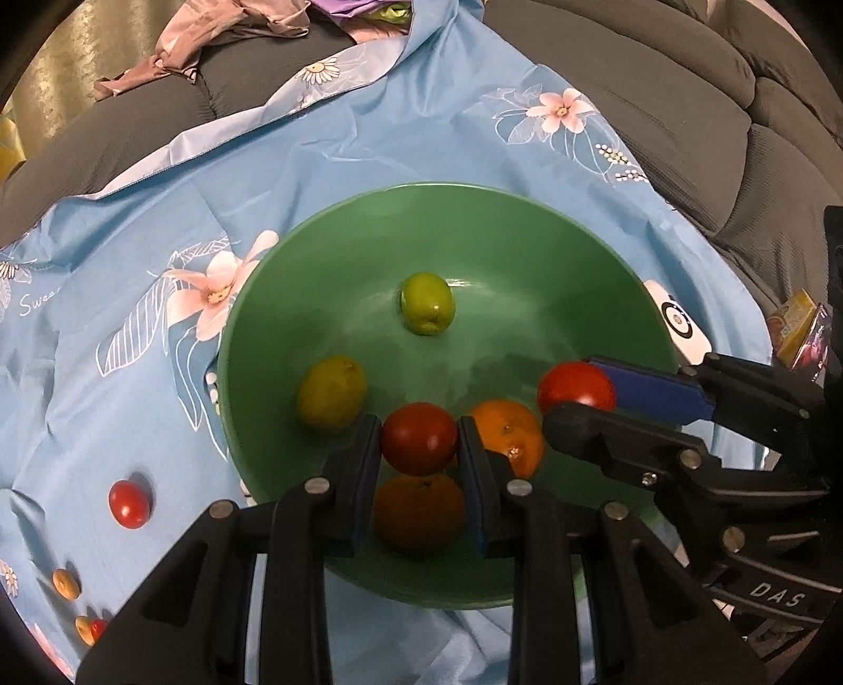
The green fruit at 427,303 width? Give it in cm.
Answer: It measures about 3.4 centimeters.
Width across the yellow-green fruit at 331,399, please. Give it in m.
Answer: roughly 0.034 meters
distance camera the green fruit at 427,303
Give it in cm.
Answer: Around 18.9 centimeters.
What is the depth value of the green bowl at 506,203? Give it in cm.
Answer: Depth: 17.7 centimeters.
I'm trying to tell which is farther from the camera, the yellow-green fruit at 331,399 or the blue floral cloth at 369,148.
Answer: The blue floral cloth, it's more distant.
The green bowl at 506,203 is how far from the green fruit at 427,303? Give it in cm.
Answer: Somewhere around 7.8 centimeters.
